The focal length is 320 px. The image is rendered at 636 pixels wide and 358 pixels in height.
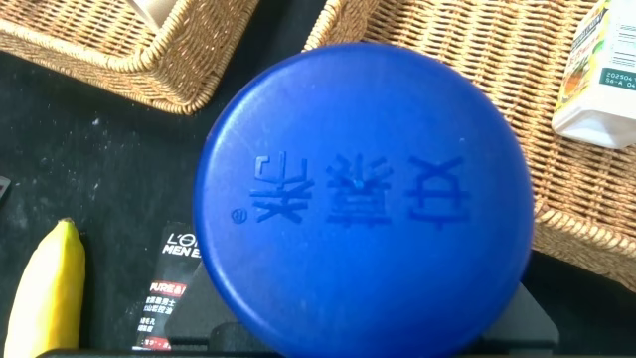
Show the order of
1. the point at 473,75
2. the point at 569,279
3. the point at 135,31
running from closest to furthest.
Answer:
1. the point at 569,279
2. the point at 473,75
3. the point at 135,31

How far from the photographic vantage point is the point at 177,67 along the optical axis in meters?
0.214

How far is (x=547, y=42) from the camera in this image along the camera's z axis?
218 millimetres

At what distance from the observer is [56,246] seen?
0.214 meters

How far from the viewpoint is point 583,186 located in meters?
0.195

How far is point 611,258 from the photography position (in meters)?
0.148

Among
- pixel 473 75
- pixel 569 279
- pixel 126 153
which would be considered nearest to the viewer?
pixel 569 279

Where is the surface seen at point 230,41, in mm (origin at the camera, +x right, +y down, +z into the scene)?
(-67, -110, 251)

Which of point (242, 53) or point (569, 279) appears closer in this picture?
point (569, 279)

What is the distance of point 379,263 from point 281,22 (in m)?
0.251

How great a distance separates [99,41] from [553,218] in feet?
1.138

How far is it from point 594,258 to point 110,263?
0.296 m

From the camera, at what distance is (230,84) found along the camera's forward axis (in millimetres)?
250

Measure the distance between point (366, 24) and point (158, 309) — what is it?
0.233 metres

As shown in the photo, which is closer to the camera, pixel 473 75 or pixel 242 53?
pixel 473 75

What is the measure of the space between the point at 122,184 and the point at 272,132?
22.9cm

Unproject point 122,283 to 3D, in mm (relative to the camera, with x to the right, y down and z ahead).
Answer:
(-136, 71, 225)

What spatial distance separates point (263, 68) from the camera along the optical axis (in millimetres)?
250

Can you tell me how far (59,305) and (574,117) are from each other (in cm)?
33.3

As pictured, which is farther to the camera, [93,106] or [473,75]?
[93,106]

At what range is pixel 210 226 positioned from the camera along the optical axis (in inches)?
2.27

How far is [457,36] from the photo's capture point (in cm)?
22.7

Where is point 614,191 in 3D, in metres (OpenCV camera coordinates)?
(0.181, 0.005, 0.193)
